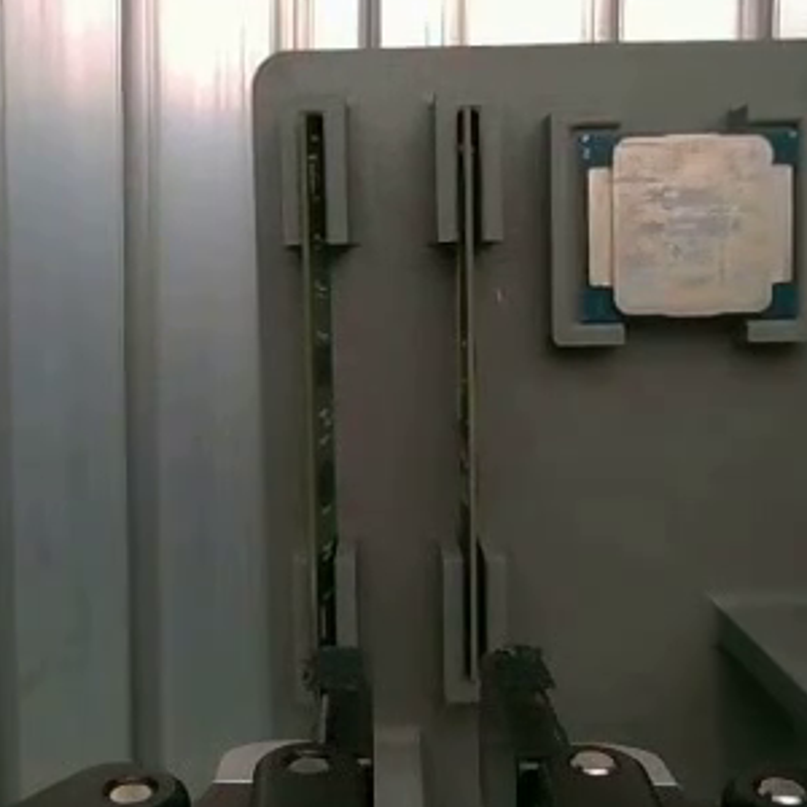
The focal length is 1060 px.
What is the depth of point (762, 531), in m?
0.271
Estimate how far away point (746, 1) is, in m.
0.271
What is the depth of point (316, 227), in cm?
24.8
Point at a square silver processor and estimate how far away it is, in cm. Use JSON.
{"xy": [695, 240], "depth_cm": 25.4}
